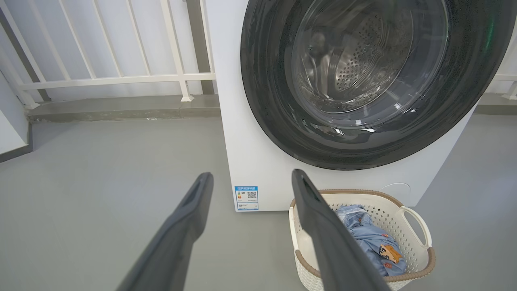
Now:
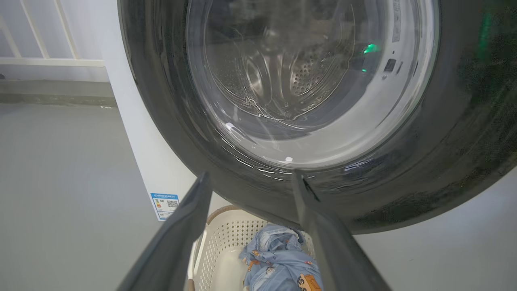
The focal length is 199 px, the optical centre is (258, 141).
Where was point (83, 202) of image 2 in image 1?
[162, 202]
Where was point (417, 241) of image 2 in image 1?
[469, 214]
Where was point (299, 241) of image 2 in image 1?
[370, 218]
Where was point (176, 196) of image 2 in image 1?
[256, 187]
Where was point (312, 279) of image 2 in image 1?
[391, 248]
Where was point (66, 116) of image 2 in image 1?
[117, 129]
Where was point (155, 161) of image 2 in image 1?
[243, 157]
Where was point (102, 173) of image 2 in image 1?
[170, 177]
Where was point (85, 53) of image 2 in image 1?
[129, 71]
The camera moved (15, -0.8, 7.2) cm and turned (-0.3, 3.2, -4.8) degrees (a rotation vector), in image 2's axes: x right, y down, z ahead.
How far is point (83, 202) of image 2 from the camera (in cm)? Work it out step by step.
Same point in image 1: (162, 202)
Lens distortion: too large to triangulate
Depth by eye: about 57.6 cm
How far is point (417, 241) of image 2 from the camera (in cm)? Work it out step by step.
Same point in image 1: (469, 214)
Lens distortion: too large to triangulate
Depth by eye: about 55.2 cm
